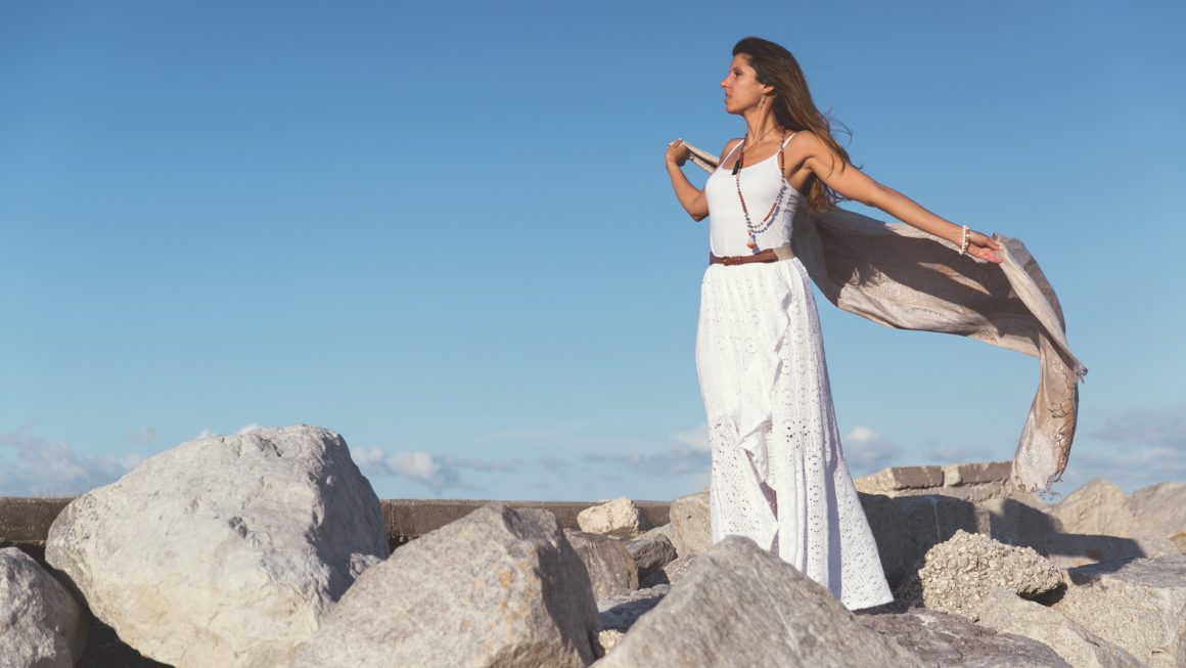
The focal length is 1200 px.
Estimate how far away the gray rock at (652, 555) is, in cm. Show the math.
Edges: (633, 562), (674, 546)
True size ≈ 27.6 cm
Size in the image = √((674 - 633)² + (562 - 546)²) = 44 px
Depth = focal length · true size / size in the image = 1200 · 27.6 / 44 = 752.7 cm
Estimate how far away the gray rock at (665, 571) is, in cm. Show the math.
Edges: (640, 579), (698, 556)
True size ≈ 37.2 cm
Size in the image = √((698 - 640)² + (579 - 556)²) = 62 px
Depth = focal length · true size / size in the image = 1200 · 37.2 / 62 = 720.0 cm
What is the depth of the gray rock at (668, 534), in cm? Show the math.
Edges: (638, 537), (689, 554)
True size ≈ 37.2 cm
Size in the image = √((689 - 638)² + (554 - 537)²) = 54 px
Depth = focal length · true size / size in the image = 1200 · 37.2 / 54 = 826.7 cm
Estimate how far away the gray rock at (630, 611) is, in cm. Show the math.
Edges: (606, 630), (659, 584)
True size ≈ 28.6 cm
Size in the image = √((659 - 606)² + (630 - 584)²) = 70 px
Depth = focal length · true size / size in the image = 1200 · 28.6 / 70 = 490.3 cm
